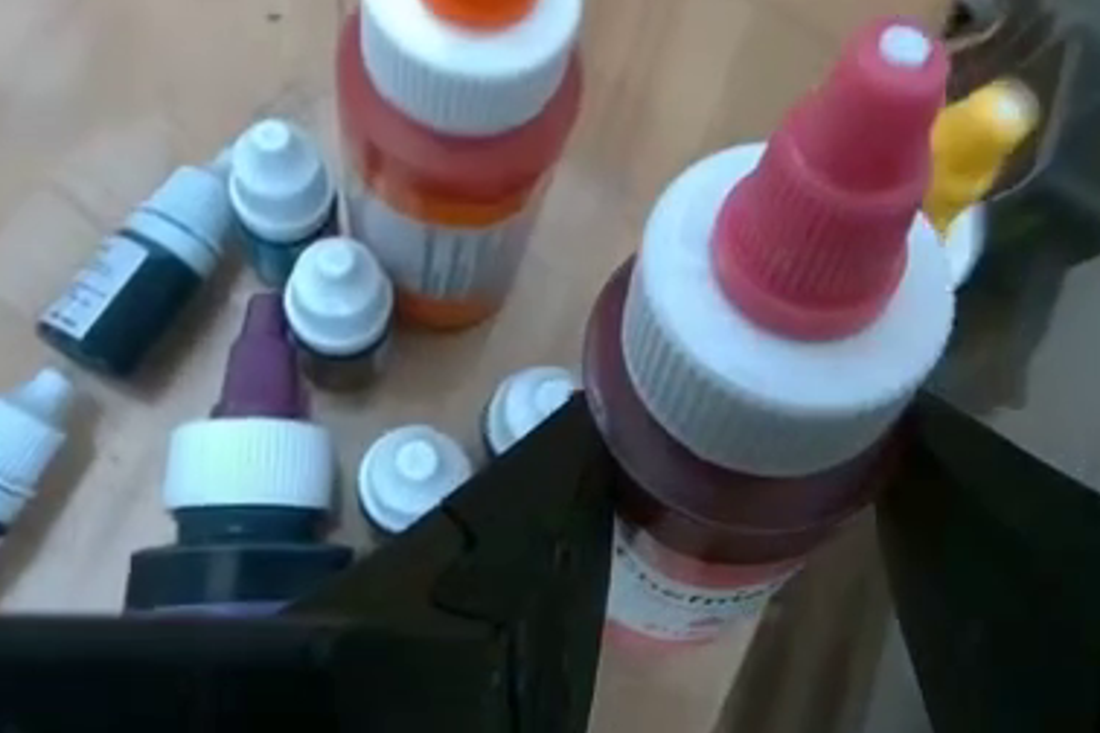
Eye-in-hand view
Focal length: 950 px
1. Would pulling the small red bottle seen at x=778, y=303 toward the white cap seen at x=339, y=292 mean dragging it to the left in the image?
yes
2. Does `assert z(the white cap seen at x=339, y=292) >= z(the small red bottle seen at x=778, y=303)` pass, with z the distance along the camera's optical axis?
yes
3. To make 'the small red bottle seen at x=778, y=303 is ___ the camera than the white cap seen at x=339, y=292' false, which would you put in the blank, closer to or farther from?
farther from
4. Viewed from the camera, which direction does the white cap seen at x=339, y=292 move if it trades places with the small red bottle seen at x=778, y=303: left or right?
right
